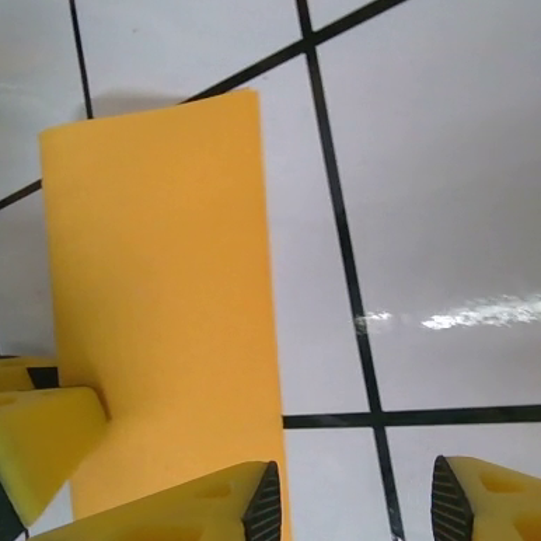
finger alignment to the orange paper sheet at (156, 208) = 6.3 centimeters to the left, then 1.5 centimeters up
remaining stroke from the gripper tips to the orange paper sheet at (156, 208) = 10.1 centimeters
